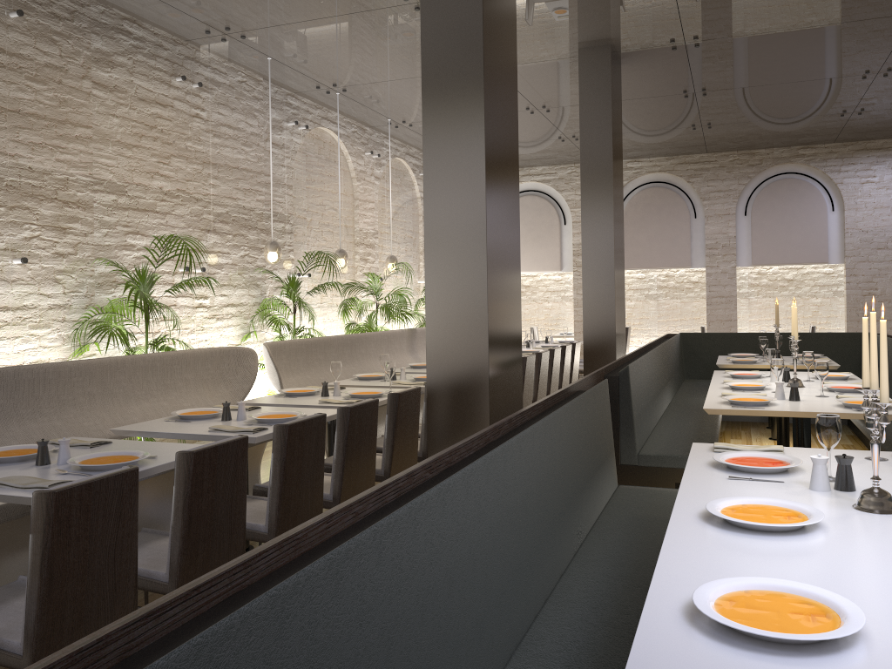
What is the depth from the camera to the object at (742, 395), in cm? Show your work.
Edge pixels: (721, 394), (768, 395)
Actual span across the view ≈ 31.2 cm
Span in pixels = √((768 − 721)² + (395 − 394)²) = 47 px
Focal length ≈ 770 px
Depth = focal length × actual span / span in pixels = 770 × 31.2 / 47 = 511.1 cm
